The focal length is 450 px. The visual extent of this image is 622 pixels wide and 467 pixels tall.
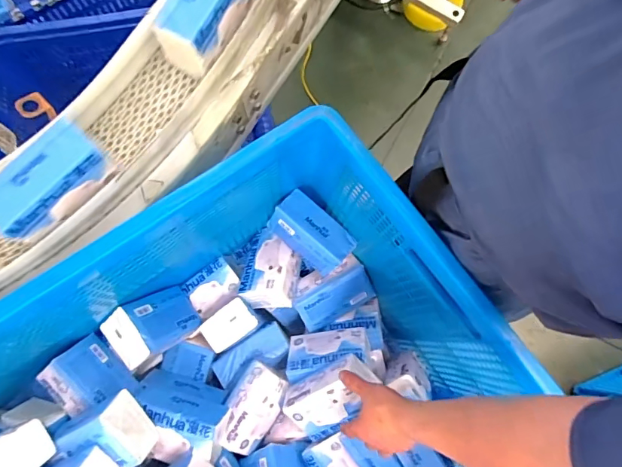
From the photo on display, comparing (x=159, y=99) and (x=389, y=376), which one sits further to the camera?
(x=389, y=376)

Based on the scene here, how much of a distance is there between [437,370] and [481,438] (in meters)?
0.40

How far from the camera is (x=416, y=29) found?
149.9 cm

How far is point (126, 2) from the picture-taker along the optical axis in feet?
4.15

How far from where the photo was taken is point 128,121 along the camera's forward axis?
1.991 feet

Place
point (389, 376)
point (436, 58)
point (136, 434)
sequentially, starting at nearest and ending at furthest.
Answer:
point (136, 434)
point (389, 376)
point (436, 58)

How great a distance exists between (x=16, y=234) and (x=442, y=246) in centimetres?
48.6

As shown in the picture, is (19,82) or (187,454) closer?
(187,454)

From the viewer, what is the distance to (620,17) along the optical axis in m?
0.27

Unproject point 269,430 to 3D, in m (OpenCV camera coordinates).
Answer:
(-0.072, 0.340, 0.770)

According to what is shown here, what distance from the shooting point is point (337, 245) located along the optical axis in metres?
0.73

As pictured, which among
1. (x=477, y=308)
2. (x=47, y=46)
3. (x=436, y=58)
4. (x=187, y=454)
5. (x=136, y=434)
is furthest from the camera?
(x=436, y=58)

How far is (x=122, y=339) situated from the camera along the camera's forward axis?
0.68 metres

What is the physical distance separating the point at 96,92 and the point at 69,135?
0.12 metres

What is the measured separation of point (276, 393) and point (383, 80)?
3.594 ft

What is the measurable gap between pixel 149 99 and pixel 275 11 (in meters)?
0.21

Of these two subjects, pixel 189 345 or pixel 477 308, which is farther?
pixel 189 345

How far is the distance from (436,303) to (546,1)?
378 millimetres

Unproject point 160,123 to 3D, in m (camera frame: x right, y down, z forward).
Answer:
(-0.204, -0.150, 0.606)

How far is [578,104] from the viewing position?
0.961 ft

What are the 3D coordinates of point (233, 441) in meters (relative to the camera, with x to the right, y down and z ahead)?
(-0.123, 0.332, 0.714)

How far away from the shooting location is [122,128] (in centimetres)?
60.4

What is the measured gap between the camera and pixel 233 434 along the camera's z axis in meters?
0.71
